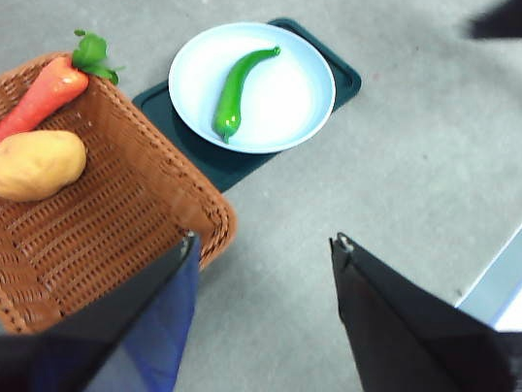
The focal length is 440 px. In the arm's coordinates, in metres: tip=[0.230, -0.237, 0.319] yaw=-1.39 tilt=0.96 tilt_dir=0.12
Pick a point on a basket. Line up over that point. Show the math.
Basket: at (77, 218)
Going straight down, the gripper lands at: (236, 389)
Offset right in the picture: about -0.164 m
Offset up in the picture: about 0.148 m
Picture right, in the arm's axes = (cos(yaw), sin(yaw)) = (cos(-1.39), sin(-1.39)) = (0.180, -0.984)
Picture up, in the arm's axes = (-sin(yaw), cos(yaw)) = (0.984, 0.180)
Move = offset right * picture right + offset up * picture up = -0.164 * (0.180, -0.984) + 0.148 * (0.984, 0.180) = (0.116, 0.188) m
New position = tip + move = (0.230, -0.237) + (0.116, 0.188) = (0.346, -0.049) m
Distance to move = sqrt(0.116^2 + 0.188^2) = 0.221 m
Lined up before the move (within 0.02 m)? 0.221 >= 0.02, so no
